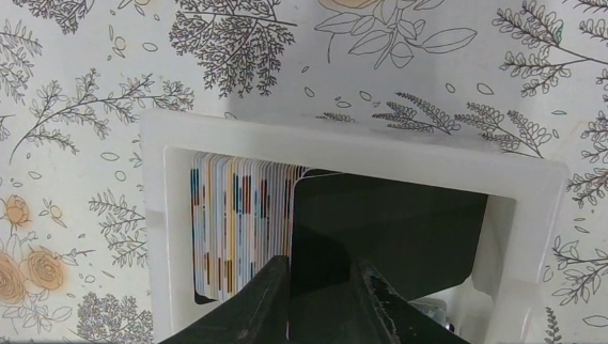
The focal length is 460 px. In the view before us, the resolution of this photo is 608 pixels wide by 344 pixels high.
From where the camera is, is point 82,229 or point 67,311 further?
point 67,311

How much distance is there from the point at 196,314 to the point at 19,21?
0.182m

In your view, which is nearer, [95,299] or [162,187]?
[162,187]

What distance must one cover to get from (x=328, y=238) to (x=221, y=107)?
0.100 m

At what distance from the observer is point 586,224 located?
181 mm

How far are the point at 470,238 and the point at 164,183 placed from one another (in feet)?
0.347

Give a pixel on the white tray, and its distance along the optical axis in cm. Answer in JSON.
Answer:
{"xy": [527, 215], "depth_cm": 11.9}

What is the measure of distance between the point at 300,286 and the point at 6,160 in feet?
0.697

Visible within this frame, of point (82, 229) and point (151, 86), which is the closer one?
point (151, 86)

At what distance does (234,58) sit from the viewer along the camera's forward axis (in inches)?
8.33

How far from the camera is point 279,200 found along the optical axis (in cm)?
14.4

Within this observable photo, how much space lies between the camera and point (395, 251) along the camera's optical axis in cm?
15.5

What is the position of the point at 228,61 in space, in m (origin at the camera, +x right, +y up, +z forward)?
(-0.034, 0.049, 0.213)

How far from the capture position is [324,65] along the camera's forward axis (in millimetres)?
200

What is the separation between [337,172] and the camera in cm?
14.1

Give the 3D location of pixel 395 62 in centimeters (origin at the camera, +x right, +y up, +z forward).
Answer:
(3.7, 4.4, 19.0)

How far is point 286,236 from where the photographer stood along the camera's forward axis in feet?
0.481

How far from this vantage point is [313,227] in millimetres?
146
